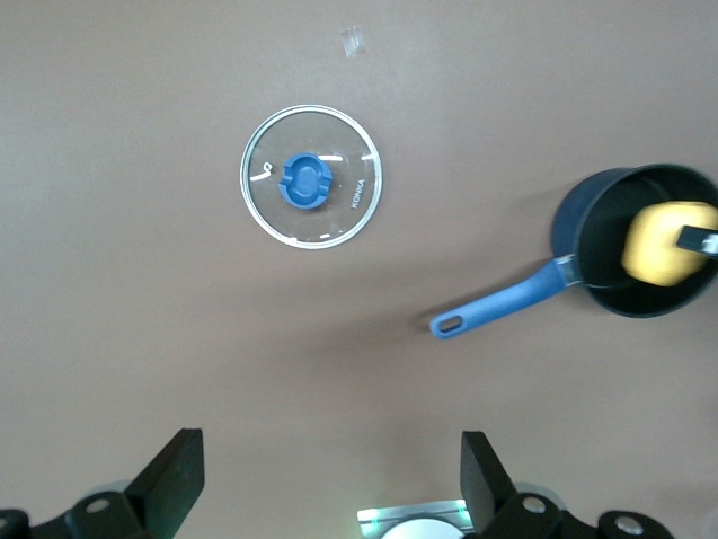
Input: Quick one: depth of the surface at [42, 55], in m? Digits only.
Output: 0.505
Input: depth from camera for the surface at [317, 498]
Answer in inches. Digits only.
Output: 25.3
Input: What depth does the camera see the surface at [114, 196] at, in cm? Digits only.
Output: 54.3
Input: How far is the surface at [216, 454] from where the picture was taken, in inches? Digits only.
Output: 24.7
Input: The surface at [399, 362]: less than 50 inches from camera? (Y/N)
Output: Y
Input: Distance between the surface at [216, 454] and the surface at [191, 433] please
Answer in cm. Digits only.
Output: 55.1
